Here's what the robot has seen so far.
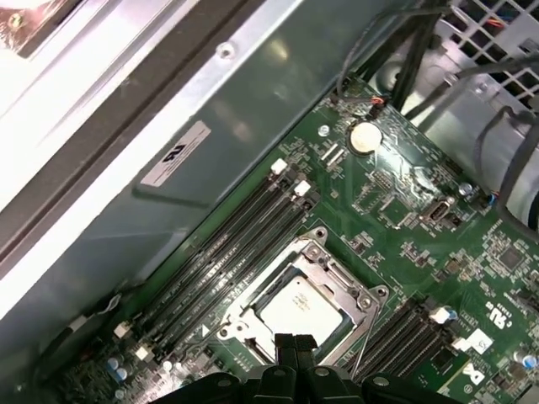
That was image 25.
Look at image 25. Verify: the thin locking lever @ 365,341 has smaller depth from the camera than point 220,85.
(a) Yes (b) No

(b)

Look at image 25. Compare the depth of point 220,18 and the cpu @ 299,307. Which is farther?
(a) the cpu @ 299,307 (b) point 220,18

(a)

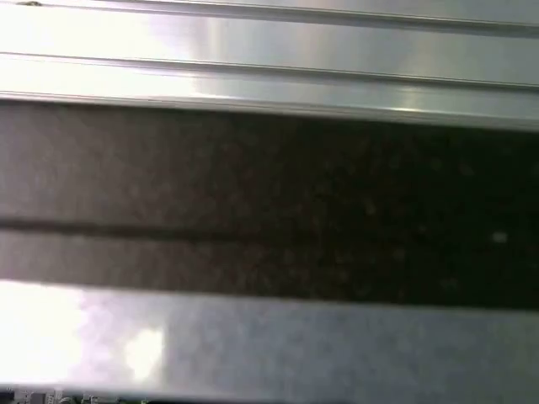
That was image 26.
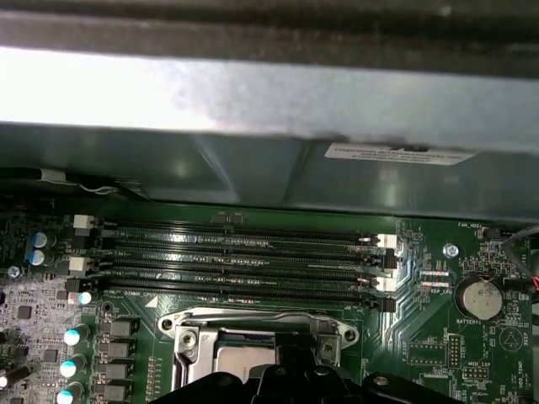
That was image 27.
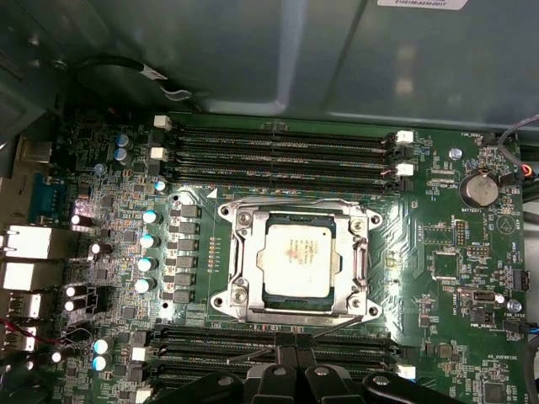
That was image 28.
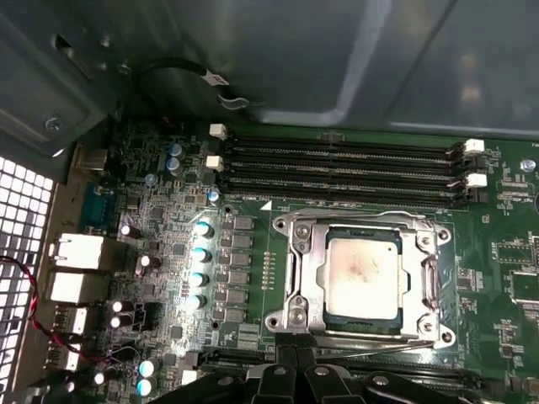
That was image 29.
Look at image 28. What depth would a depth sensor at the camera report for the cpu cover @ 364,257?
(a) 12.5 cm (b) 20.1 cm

(b)

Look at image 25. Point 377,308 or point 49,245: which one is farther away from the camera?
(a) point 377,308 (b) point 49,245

(a)

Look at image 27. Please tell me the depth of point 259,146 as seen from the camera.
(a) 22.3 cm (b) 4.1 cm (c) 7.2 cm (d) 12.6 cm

(c)

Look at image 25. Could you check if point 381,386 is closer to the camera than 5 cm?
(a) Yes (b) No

(b)

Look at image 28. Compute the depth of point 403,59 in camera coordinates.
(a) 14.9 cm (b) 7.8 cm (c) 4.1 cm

(a)

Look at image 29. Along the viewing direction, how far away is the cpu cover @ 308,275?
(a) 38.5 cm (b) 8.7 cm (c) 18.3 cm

(c)

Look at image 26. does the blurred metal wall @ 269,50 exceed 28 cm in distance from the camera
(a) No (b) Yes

(a)

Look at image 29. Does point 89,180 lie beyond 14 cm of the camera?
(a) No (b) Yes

(b)

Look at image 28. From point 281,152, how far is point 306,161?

1.7 cm

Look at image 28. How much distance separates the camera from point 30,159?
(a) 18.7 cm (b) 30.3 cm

(a)

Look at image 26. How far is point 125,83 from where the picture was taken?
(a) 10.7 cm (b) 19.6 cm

(b)

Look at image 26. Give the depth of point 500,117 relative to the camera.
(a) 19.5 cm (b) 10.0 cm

(a)

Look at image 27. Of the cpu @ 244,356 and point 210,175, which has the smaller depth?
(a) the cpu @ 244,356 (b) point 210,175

(b)

